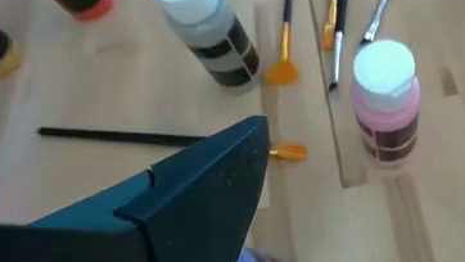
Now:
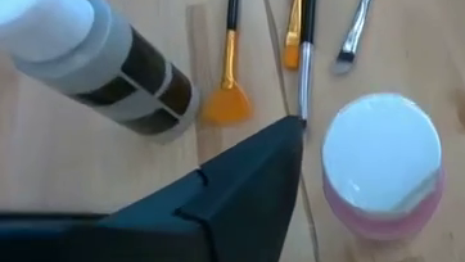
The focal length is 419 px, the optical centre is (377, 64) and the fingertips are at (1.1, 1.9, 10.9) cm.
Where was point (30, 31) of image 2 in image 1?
[189, 5]
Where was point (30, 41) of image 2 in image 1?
[185, 12]
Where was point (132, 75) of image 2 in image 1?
[232, 39]
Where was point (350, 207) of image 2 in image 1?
[364, 93]
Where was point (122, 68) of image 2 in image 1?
[228, 34]
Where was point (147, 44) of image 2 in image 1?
[239, 23]
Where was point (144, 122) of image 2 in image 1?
[228, 76]
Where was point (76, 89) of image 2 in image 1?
[201, 43]
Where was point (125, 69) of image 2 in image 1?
[229, 35]
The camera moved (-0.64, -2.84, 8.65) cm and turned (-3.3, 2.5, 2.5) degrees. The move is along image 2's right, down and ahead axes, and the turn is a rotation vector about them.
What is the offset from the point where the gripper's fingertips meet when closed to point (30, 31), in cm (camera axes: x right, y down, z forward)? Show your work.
In image 1: (189, 5)
Lens distortion: small
Without the rotation = (189, 5) rotated by (3.3, -2.5, -2.5) degrees = (162, -12)
Parallax in x = 162 - 30 = 132 px
Pixels from centre = 162 - 377 = -215 px
Depth = (focal length * move right - pixels from centre * move ahead) / parallax = (419 * (-0.64) - (-215) * 8.65) / 132 = (-268.16 - (-1859.75)) / 132 = 1591.59 / 132 = 12.1 cm
Right of the camera ≈ -10.2 cm
Down from the camera ≈ -1.0 cm
From the fingertips = (right, down, depth) - fingertips = (-10.2, -1.0, 12.1) - (1.1, 1.9, 10.9) = (-11.3, -2.9, 1.2) cm
Would the fingertips close on that exact spot? no
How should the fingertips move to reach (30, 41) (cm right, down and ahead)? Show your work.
In image 1: (185, 12)
Lens distortion: small
Without the rotation = (185, 12) rotated by (3.3, -2.5, -2.5) degrees = (158, -5)
Parallax in x = 158 - 30 = 128 px
Pixels from centre = 158 - 377 = -219 px
Depth = (focal length * move right - pixels from centre * move ahead) / parallax = (419 * (-0.64) - (-219) * 8.65) / 128 = (-268.16 - (-1894.35)) / 128 = 1626.19 / 128 = 12.7 cm
Right of the camera ≈ -10.7 cm
Down from the camera ≈ -0.7 cm
From the fingertips = (right, down, depth) - fingertips = (-10.7, -0.7, 12.7) - (1.1, 1.9, 10.9) = (-11.8, -2.6, 1.8) cm
Would the fingertips close on that exact spot? no
